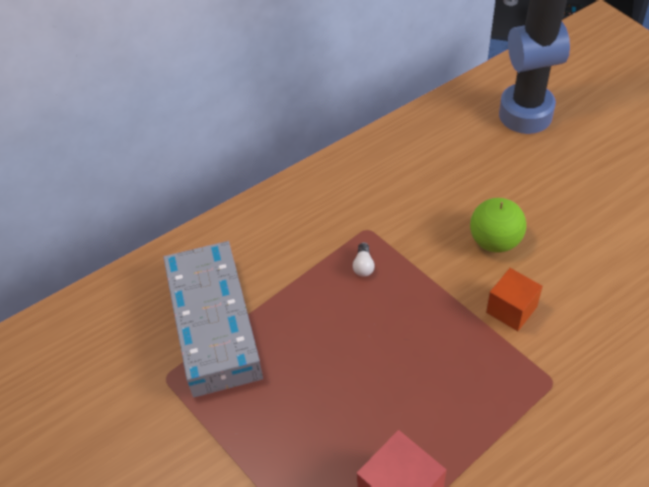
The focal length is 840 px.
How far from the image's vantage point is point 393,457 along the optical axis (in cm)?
78.5

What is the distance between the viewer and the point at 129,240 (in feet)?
4.475

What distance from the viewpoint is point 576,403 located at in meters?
0.875

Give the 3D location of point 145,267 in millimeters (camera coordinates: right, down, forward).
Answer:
(-215, 29, 1015)

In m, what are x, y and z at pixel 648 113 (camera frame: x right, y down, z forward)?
(0.440, -0.177, 1.135)

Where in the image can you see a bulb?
(363, 261)

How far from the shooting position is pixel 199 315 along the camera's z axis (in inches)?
36.13

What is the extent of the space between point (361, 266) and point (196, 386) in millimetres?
232

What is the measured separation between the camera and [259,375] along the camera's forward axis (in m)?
0.901

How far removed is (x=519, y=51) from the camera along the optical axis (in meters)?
1.032

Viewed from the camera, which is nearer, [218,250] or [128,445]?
[128,445]

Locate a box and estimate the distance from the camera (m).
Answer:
(211, 320), 0.913 m

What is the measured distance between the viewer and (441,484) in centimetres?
79.3

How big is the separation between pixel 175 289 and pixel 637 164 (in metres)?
0.605

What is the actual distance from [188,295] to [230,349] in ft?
0.288

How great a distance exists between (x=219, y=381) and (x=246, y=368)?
1.31 inches

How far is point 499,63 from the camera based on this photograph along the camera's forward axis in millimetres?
1213

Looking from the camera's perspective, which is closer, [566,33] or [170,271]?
[170,271]

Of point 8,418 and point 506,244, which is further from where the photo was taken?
point 506,244

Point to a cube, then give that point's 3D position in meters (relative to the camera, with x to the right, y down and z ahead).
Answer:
(513,299), at (0.205, 0.061, 0.909)
